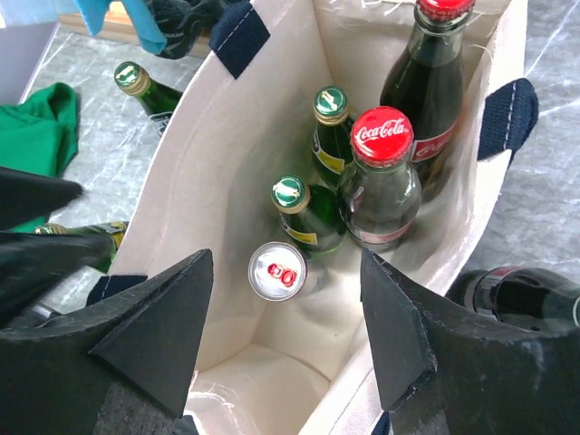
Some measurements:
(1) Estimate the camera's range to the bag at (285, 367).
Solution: 34.7 centimeters.
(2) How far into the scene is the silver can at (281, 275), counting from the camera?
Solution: 30.7 centimeters.
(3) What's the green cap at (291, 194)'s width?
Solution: 2.8 centimeters.
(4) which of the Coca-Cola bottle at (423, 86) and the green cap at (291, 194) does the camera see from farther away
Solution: The green cap.
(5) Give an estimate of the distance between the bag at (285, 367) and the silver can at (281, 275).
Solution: 10.5 centimeters.
